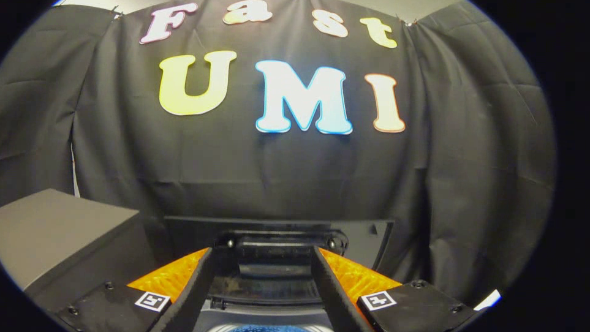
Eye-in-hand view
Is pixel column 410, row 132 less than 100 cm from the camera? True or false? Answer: true
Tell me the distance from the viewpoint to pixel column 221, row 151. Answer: about 65 cm
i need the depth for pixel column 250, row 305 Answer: about 29 cm
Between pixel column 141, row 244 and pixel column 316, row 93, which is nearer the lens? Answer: pixel column 141, row 244
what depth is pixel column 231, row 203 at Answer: about 65 cm
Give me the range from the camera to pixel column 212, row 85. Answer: about 65 cm
